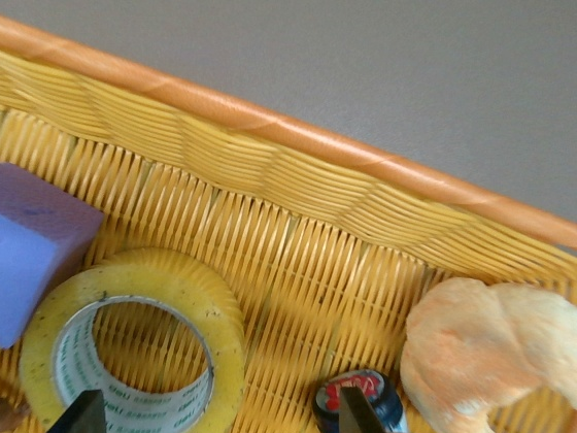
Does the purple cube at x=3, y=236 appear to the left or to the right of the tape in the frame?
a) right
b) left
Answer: b
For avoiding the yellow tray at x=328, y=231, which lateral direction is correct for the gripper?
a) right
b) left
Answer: b
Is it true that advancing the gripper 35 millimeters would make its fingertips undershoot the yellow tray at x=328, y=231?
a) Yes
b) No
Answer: a
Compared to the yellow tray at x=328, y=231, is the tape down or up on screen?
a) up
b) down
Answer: b
